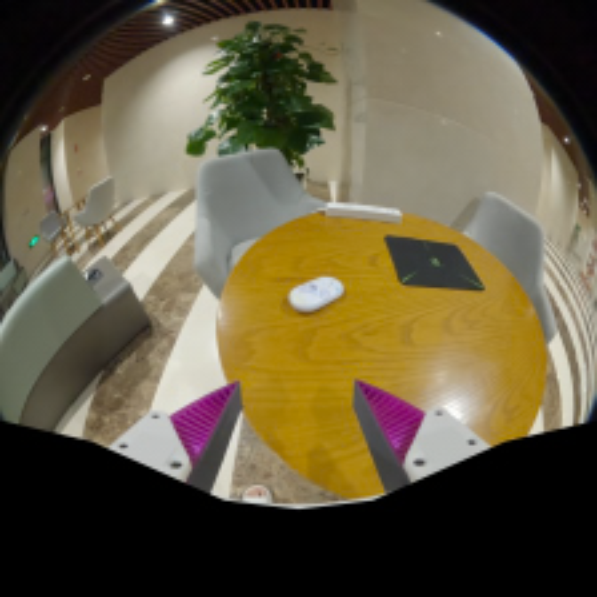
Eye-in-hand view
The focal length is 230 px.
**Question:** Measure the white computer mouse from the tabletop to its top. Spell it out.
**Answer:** one inch

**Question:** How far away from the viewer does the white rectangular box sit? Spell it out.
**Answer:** twenty-six inches

